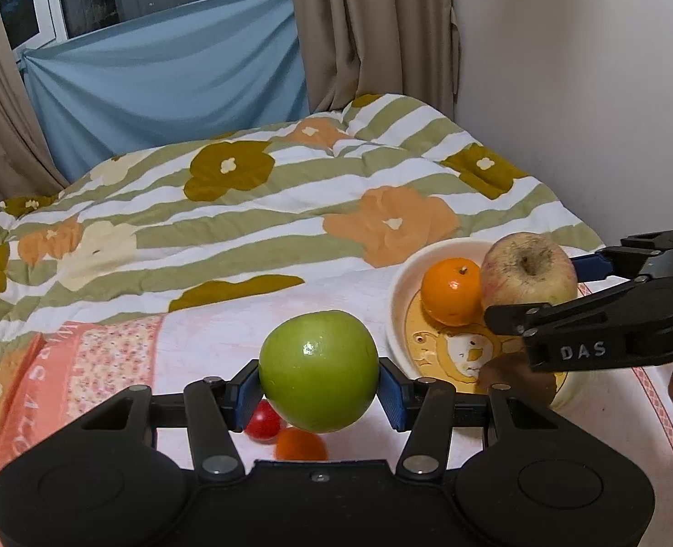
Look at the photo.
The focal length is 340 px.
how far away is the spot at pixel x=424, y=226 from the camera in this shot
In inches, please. 26.6 inches
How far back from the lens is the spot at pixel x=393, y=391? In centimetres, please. 11.5 centimetres
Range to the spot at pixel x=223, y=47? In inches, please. 42.3 inches
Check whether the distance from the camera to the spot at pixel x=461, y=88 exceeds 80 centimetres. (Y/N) Y
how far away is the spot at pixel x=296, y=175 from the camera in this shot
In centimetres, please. 77.9 centimetres
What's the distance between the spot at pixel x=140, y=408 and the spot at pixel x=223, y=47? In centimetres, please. 141.9 centimetres
